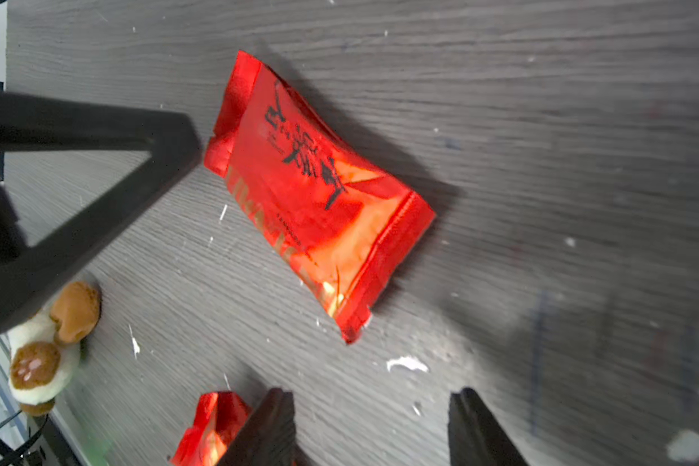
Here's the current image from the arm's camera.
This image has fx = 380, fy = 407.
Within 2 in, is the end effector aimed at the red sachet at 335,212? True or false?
true
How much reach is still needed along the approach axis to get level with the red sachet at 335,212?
4 cm
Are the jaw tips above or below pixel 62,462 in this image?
above
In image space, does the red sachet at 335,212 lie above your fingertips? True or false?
true
